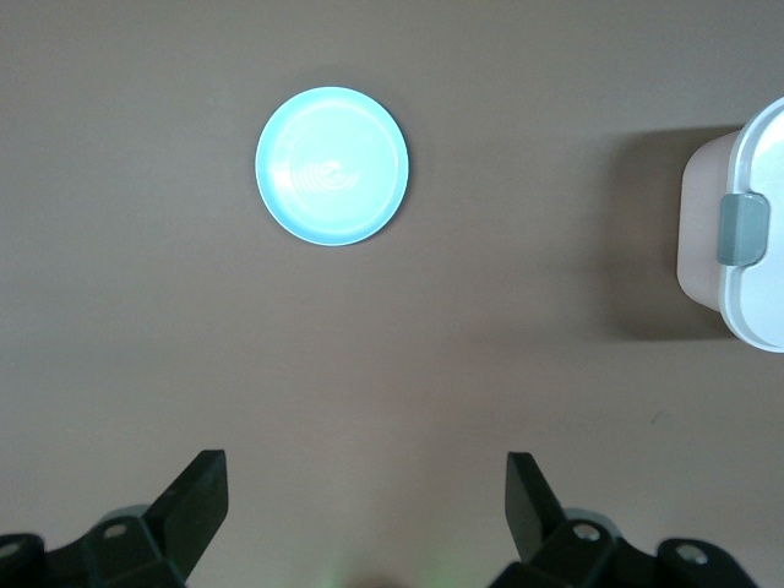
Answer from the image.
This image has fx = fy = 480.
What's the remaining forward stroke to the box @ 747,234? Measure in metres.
0.270 metres
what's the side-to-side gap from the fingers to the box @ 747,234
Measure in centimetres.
right 32.7 centimetres
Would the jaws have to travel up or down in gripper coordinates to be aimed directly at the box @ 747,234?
up
